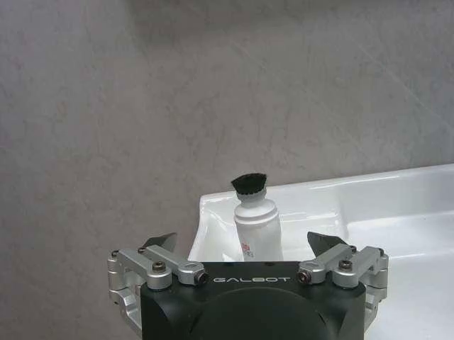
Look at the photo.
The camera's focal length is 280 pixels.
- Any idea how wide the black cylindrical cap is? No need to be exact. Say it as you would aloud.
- Twenty-nine millimetres.
